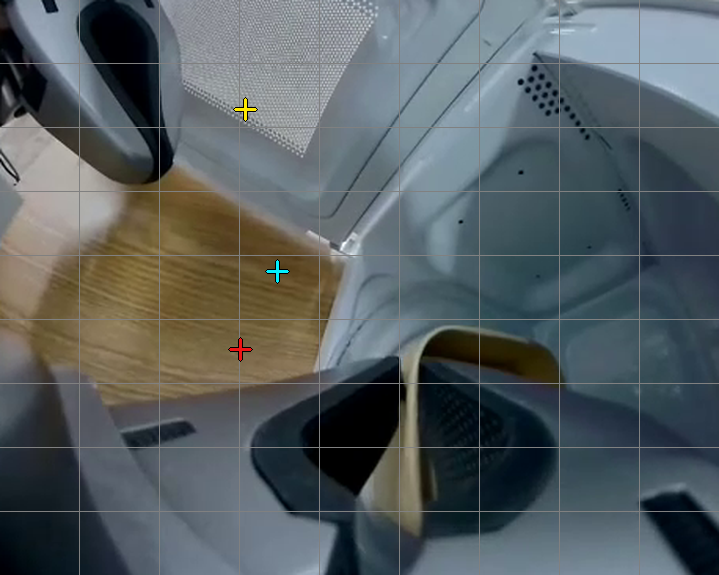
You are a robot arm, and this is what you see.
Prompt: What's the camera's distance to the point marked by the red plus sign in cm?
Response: 16.9

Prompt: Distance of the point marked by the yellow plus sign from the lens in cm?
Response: 14.1

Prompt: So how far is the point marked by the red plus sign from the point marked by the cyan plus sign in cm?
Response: 6.8

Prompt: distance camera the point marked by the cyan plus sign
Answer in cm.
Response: 20.1

